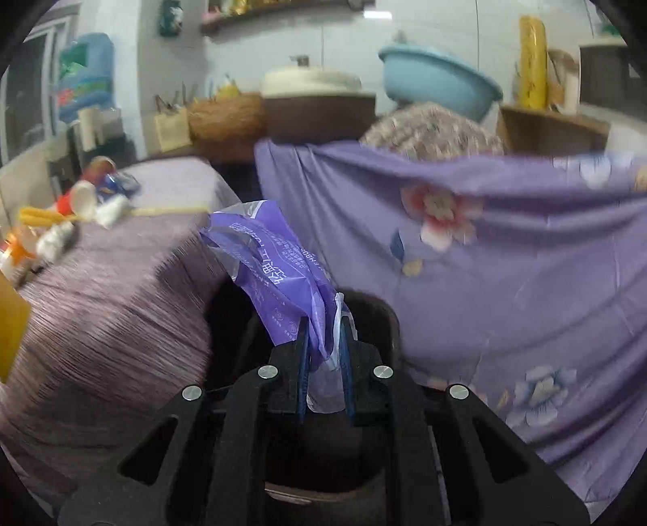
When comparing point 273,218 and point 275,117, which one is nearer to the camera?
point 273,218

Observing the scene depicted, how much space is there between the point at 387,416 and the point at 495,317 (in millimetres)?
310

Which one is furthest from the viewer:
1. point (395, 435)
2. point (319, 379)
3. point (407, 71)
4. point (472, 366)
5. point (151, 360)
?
point (407, 71)

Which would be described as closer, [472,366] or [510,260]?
[510,260]

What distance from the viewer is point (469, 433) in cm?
4.7

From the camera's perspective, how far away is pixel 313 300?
11.8 cm

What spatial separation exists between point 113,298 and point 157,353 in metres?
0.06

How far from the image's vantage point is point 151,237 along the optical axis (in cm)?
22.8

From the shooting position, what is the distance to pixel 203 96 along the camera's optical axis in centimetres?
88.6

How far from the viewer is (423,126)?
1.360 feet

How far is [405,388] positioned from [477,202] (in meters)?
0.32

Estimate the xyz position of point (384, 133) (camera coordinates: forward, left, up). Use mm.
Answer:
(453, -124, 263)

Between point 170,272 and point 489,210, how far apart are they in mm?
390

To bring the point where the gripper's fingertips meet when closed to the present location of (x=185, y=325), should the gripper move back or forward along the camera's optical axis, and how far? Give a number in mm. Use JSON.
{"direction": "forward", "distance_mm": 62}

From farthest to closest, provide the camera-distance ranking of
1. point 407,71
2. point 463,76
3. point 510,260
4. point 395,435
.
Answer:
point 407,71
point 463,76
point 510,260
point 395,435

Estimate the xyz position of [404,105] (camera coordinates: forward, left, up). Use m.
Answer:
(0.519, -0.206, 0.398)

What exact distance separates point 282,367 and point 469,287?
364 mm

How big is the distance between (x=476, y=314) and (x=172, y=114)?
3.568ft

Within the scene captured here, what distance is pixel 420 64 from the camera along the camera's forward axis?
1.293 feet

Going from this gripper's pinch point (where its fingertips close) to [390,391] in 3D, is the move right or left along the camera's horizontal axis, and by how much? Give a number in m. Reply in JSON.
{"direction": "right", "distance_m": 0.020}

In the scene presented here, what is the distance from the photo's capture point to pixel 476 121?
463 millimetres

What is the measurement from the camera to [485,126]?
27.71 inches

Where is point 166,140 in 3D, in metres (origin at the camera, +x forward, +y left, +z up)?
(0.739, 0.610, 0.470)

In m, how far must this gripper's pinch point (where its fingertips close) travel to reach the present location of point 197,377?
0.15

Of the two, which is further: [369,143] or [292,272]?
[369,143]

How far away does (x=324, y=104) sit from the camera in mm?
437

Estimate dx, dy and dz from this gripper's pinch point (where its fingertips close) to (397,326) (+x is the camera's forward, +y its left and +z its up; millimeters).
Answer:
(197, -101, -53)
